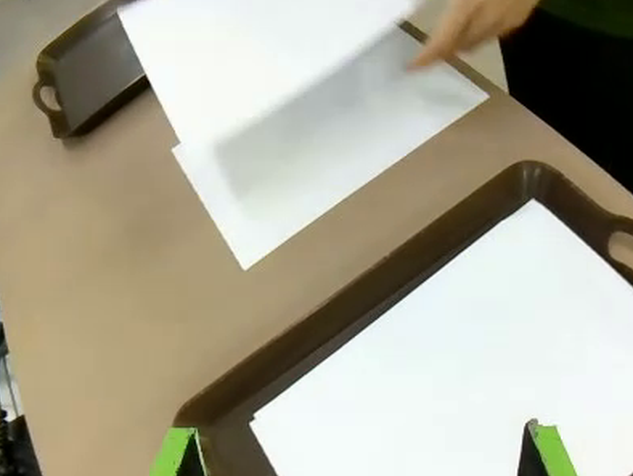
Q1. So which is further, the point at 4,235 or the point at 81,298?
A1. As for the point at 4,235 and the point at 81,298, the farther away is the point at 4,235.

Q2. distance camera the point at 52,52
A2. The point at 52,52 has a depth from the camera of 35.0 in.

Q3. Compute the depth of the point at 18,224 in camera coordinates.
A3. Measured from the camera, the point at 18,224 is 28.0 in away.

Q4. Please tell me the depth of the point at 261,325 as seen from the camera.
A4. Measured from the camera, the point at 261,325 is 19.9 in away.

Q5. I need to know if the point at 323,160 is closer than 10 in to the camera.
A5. no

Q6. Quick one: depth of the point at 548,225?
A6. The distance between the lens and the point at 548,225 is 17.7 in.

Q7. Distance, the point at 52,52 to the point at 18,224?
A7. A straight line from the point at 52,52 to the point at 18,224 would be 13.8 in long.

